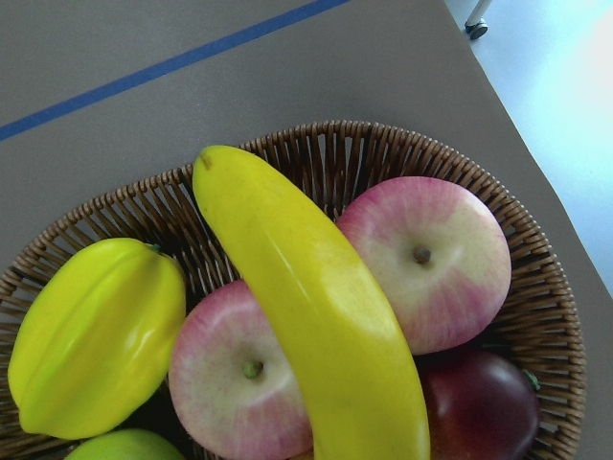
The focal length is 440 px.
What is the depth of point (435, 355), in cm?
19.5
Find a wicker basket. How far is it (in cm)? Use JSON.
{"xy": [384, 154], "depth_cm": 24.7}
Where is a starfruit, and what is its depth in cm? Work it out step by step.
Location: (95, 335)
Edges: (64, 439), (128, 239)
Span in the image = √((128 - 64)² + (439 - 239)²) = 210 px
Real span ≈ 9.8 cm
Depth = focal length × real span / span in the image = 440 × 9.8 / 210 = 20.5 cm
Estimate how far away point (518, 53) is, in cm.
123.0
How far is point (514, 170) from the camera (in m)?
0.274
